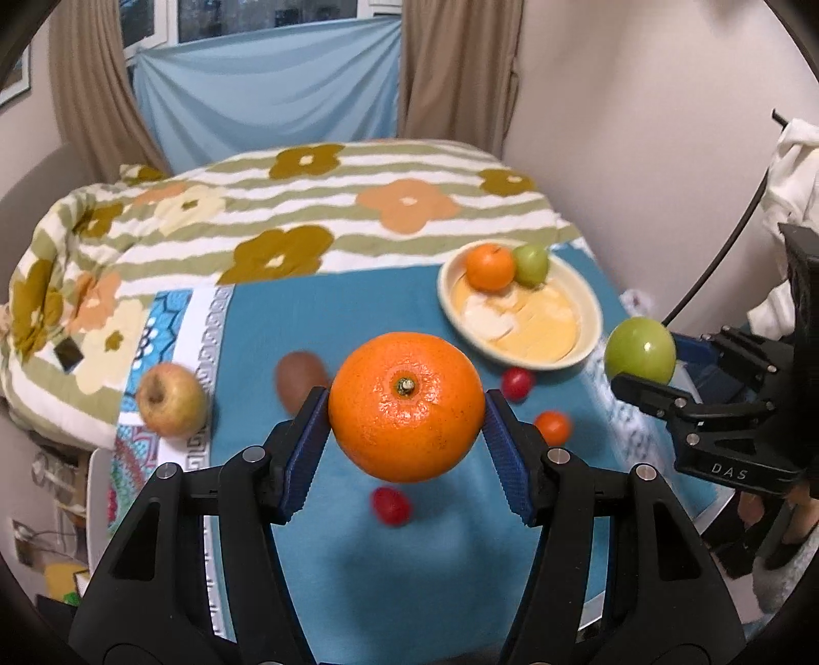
Query: I need the width of the large orange seen at <405, 396>. Use inches. Digits only.
Result: 2.1
Query: Using depth, how far is the teal cloth seen at <445, 562> from the green apple seen at <530, 257>, in inches? Digits only.
Result: 13.4
Query: Hey, which is nearer the camera, the teal cloth seen at <445, 562> or the green apple seen at <530, 257>?
Result: teal cloth
Query: Which object lies further away from the lens, the large orange seen at <405, 396> or the yellowish apple seen at <172, 400>?
Result: yellowish apple
